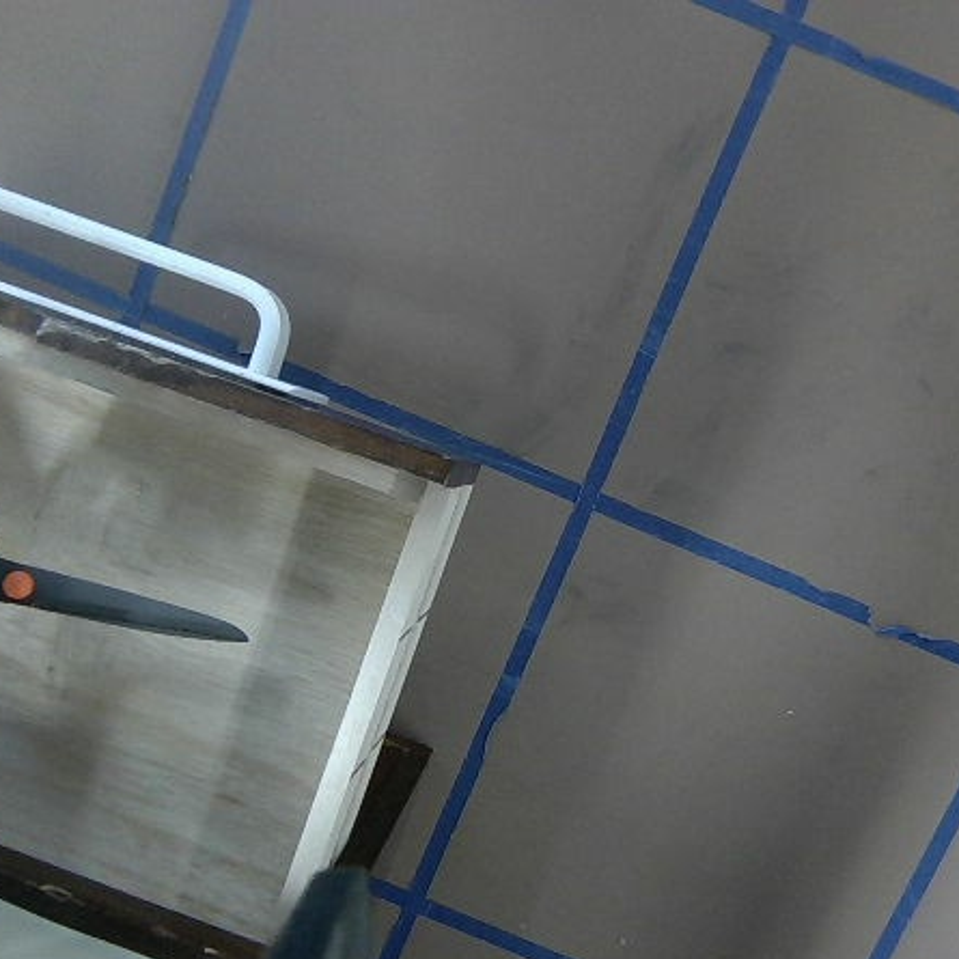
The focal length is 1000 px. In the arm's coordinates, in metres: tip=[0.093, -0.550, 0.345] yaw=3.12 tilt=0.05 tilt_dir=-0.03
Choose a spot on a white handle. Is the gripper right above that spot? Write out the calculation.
White handle: at (274, 324)
Going straight down, the gripper lands at: (654, 568)
Offset right in the picture ~ -0.133 m
Offset up in the picture ~ 0.111 m
Picture right, in the arm's axes = (cos(yaw), sin(yaw)) = (cos(3.12), sin(3.12)) = (-1.000, 0.022)
Picture up, in the arm's axes = (-sin(yaw), cos(yaw)) = (-0.022, -1.000)
Move = offset right * picture right + offset up * picture up = -0.133 * (-1.000, 0.022) + 0.111 * (-0.022, -1.000) = (0.131, -0.114) m
Goal = tip + move = (0.093, -0.550) + (0.131, -0.114) = (0.224, -0.664) m
Distance to move = sqrt(0.131**2 + (-0.114)**2) = 0.174 m
Lined up (within 0.02 m)? 0.174 >= 0.02, so no
